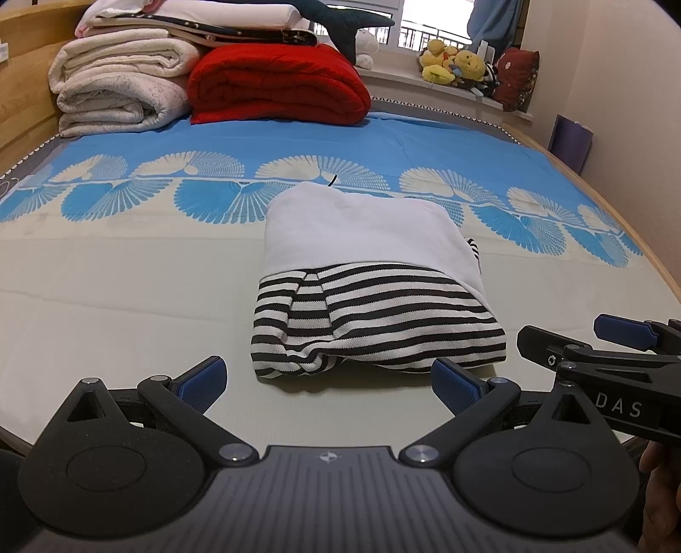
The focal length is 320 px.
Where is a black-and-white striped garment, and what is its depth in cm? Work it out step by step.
Position in the image: (391, 315)
Endpoints: (375, 263), (379, 365)
Apparent size = √((379 - 375)² + (365 - 263)²) = 102 px
Physical size ≈ 9.8 cm
Distance from the camera = focal length · physical size / apparent size = 320 · 9.8 / 102 = 30.7 cm
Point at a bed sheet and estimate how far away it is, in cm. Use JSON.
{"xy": [131, 246], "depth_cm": 41.1}
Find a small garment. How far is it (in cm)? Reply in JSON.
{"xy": [379, 281], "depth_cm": 29.8}
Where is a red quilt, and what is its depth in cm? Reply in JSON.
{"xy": [239, 81], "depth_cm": 76.2}
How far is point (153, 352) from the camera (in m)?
0.296
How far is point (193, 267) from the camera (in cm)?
39.5
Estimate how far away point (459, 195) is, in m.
0.644
